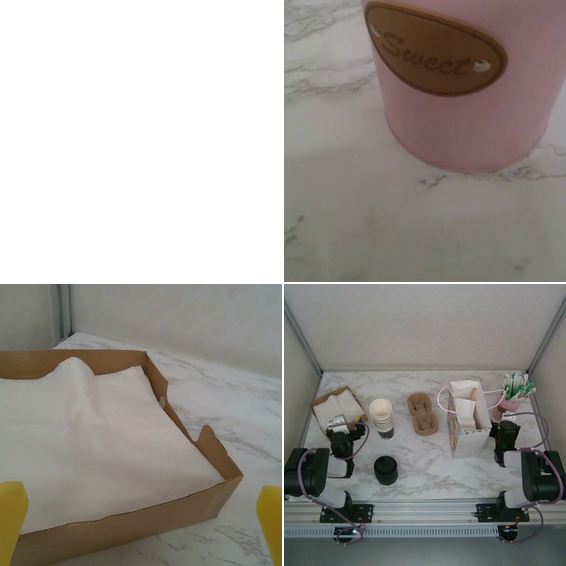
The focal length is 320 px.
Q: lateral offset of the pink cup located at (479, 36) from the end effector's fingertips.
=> Right: 1.6 cm.
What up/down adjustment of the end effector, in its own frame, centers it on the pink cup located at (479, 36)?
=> Up: 4.6 cm.
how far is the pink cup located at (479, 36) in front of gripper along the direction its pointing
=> 3.2 cm.
